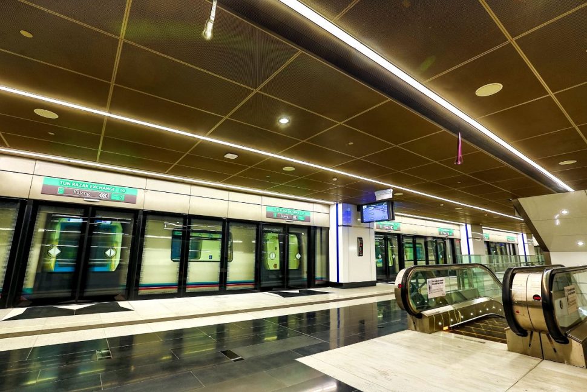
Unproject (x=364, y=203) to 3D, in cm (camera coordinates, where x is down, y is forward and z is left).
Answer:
(30, 1097, -272)

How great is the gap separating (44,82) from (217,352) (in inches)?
159

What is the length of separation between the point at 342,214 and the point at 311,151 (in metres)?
5.87

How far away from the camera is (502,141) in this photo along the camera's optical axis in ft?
16.8

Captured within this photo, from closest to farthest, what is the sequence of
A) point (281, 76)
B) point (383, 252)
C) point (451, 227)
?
1. point (281, 76)
2. point (383, 252)
3. point (451, 227)

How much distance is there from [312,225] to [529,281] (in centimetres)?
754

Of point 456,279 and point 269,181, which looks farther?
point 269,181

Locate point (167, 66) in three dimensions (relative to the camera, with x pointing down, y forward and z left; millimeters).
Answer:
(-1420, 3148, 1383)

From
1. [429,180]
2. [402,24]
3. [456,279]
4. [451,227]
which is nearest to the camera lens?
[402,24]

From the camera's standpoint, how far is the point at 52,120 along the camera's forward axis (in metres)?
4.56

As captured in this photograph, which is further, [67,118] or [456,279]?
[456,279]

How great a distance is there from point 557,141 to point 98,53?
6878 millimetres

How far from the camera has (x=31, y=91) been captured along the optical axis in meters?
3.72

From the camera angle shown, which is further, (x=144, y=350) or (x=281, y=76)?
(x=144, y=350)

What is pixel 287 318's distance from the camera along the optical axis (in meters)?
5.89

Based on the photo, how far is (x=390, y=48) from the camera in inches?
112

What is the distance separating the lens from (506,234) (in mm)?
21844

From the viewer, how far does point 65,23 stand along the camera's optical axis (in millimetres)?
2576

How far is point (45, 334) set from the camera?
457 cm

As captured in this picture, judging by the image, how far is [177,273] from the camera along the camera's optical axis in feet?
26.8

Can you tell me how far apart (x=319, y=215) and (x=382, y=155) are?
18.7 ft

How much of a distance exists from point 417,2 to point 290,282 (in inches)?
363

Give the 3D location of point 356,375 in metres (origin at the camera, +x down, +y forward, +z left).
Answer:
(1.96, 3.13, -0.69)
